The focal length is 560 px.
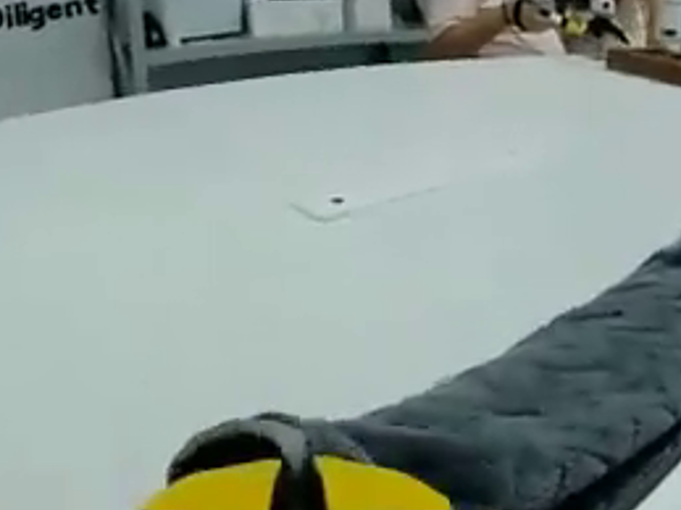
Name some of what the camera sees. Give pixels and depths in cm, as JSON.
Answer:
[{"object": "grey towel", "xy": [598, 374], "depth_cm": 21.6}, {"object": "white table", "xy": [72, 298], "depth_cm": 32.2}]

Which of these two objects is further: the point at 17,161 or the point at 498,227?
the point at 17,161

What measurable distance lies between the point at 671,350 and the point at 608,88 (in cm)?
93.0

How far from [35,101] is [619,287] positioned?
2559 mm

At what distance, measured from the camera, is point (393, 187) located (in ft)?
1.598

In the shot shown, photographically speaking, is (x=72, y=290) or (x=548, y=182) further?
(x=548, y=182)

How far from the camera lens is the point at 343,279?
345mm

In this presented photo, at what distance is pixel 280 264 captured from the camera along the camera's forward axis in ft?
1.192

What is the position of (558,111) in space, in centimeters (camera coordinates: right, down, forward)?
(33.0, -20.8, 76.8)

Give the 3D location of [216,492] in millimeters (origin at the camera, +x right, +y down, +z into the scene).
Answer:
(-21, 42, 90)

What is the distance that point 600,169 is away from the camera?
53.6 cm

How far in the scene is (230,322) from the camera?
304mm

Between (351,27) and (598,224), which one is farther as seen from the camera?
(351,27)

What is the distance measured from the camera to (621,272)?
34.5 cm

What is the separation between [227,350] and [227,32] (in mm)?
2235

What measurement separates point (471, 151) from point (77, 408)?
47.6cm

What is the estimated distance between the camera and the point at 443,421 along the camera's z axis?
0.656 feet

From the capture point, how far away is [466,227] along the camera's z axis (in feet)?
1.359
